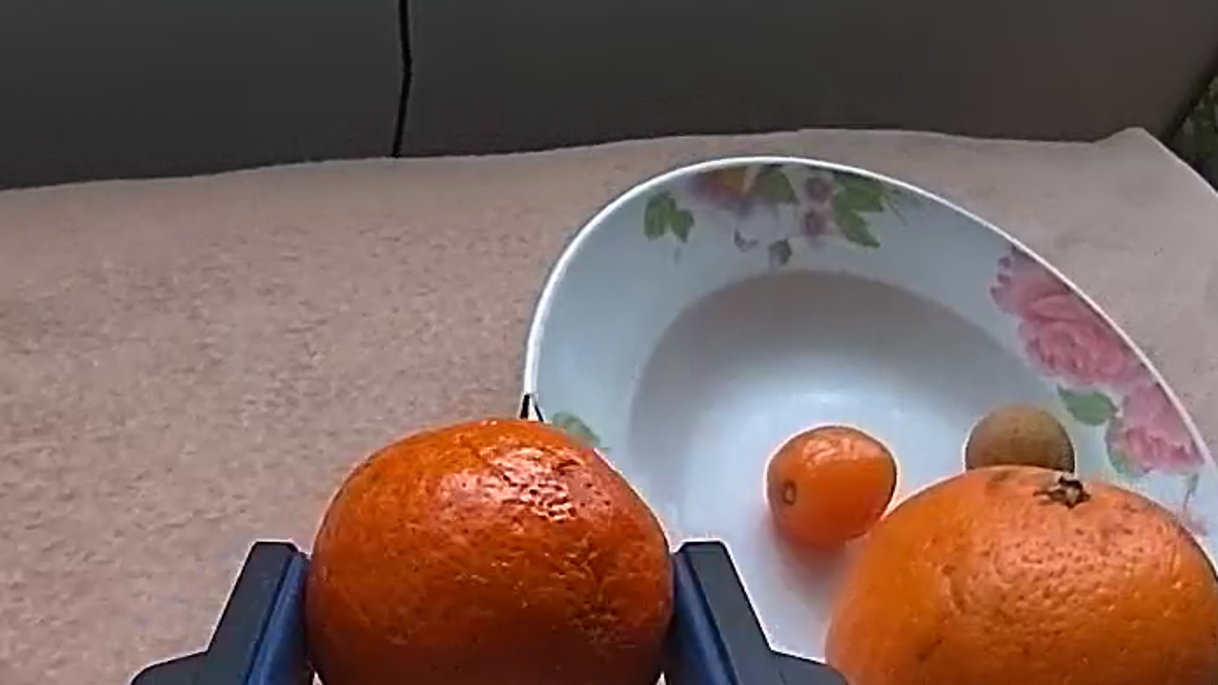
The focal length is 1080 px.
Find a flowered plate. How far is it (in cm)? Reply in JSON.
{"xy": [600, 285], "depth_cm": 21.5}
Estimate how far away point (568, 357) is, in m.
0.199
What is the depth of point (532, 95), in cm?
45.7
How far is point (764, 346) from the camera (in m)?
0.240
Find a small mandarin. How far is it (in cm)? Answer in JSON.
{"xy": [830, 481], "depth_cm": 20.2}
